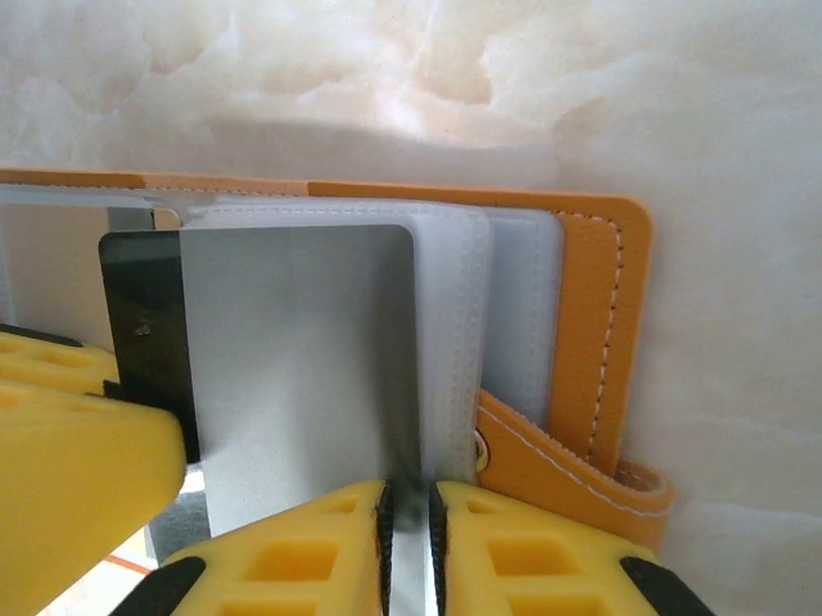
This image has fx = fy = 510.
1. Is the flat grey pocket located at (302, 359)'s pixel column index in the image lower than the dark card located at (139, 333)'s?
no
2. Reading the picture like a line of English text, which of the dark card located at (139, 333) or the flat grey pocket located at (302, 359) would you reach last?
the flat grey pocket
